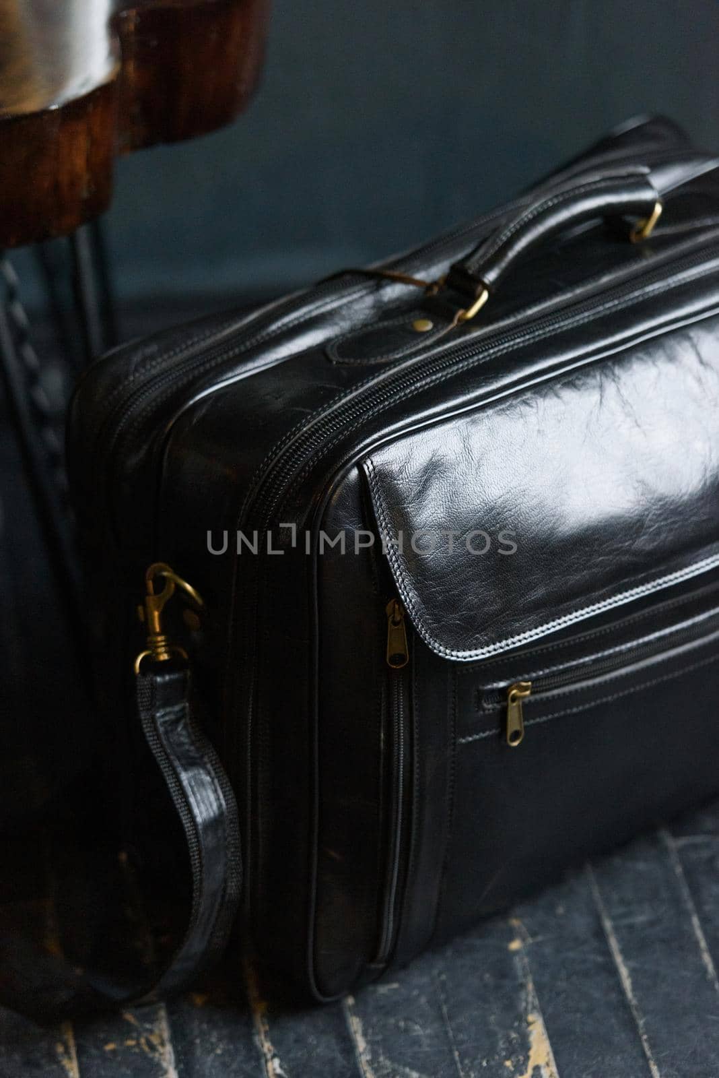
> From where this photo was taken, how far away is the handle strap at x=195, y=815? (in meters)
Around 1.191 meters.
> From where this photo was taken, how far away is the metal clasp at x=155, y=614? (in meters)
Around 1.180 meters.
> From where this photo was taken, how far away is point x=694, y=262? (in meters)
Around 1.255 meters.
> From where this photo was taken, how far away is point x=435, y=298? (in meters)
Around 1.250 meters.
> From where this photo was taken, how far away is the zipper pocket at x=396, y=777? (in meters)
Around 1.180 meters.
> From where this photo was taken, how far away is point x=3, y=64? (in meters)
Around 1.157 meters.
